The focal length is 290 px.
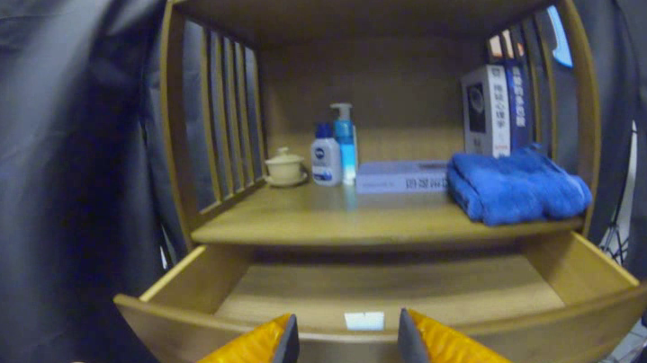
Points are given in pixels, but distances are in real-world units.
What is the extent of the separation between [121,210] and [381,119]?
2.273ft

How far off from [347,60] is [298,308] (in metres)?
0.572

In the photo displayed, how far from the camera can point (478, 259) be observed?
0.420 metres

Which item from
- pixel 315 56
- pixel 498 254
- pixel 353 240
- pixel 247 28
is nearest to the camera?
pixel 353 240

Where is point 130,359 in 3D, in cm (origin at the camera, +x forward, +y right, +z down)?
(52.4, -55.7, 53.6)

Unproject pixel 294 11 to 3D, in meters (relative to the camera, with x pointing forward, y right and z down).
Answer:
(0.421, -0.056, -0.335)

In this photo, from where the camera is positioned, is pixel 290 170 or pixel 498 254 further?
pixel 290 170

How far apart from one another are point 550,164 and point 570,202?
9.2cm

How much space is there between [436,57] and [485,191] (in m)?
0.437

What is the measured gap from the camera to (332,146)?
22.14 inches

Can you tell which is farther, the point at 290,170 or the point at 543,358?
the point at 290,170

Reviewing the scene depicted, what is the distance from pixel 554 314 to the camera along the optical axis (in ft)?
0.448

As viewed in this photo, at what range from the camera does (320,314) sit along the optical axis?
1.134 feet

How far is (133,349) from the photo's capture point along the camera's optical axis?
0.552 metres

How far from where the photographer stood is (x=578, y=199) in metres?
0.254

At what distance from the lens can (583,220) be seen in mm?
266

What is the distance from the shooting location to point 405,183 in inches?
18.91

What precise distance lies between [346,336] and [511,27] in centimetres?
60.4

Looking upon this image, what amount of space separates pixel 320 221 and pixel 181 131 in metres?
0.236

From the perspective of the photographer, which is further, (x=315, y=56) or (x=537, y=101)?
(x=315, y=56)

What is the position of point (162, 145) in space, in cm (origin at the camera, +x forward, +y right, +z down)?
(70.3, -43.3, -12.0)

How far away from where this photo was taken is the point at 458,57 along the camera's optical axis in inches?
22.03

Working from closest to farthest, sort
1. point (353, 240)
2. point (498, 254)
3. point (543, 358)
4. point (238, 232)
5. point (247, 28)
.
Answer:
1. point (543, 358)
2. point (353, 240)
3. point (238, 232)
4. point (498, 254)
5. point (247, 28)
